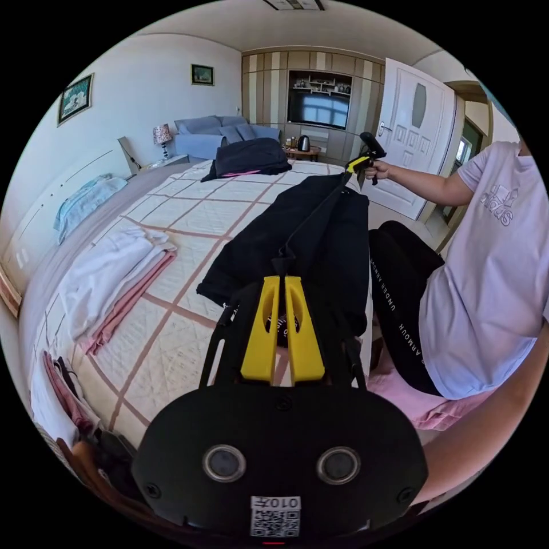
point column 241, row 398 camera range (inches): 1.9
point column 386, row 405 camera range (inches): 1.6
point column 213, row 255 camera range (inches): 11.4
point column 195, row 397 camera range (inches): 1.8
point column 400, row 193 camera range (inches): 60.1
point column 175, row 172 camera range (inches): 29.5
